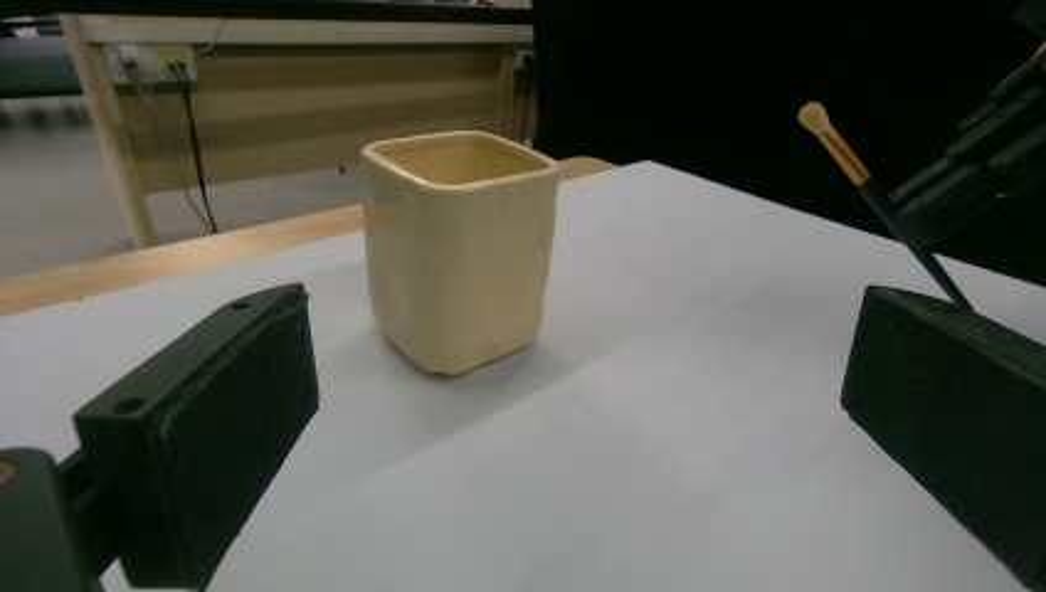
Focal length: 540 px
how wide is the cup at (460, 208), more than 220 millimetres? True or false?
False.
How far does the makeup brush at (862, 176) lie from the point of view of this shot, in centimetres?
25.7 centimetres.
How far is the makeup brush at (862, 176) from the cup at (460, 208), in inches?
7.6 inches.
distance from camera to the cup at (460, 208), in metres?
0.238 metres.
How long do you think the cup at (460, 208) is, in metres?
0.140 metres.
